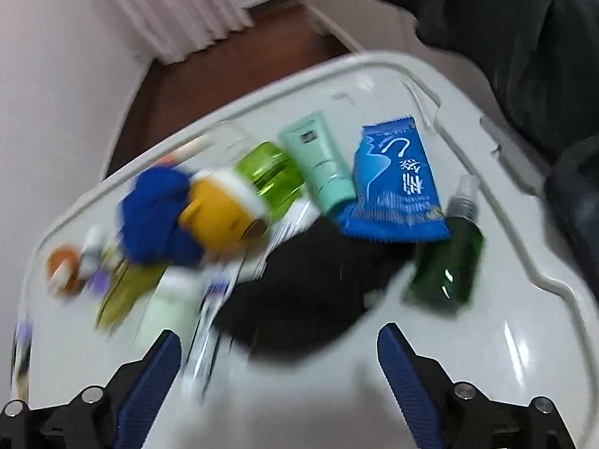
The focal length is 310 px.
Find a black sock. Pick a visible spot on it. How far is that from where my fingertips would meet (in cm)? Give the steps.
Where the fingertips would meet: at (282, 337), depth ≈ 12.9 cm
Black sock: at (307, 292), depth ≈ 15.5 cm
Ahead = object depth − fingertip depth = 15.5 − 12.9 = 2.6 cm
Right of the fingertips ≈ 1.3 cm
Down from the fingertips ≈ -1.7 cm
Straight-line distance = √(ahead² + right² + down²) = √(2.6² + 1.3² + (-1.7)²) = 3.4 cm
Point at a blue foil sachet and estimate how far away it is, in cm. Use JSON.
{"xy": [393, 180], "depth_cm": 18.2}
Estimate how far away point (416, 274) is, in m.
0.159
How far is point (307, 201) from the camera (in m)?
0.217
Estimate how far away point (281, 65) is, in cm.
109.1
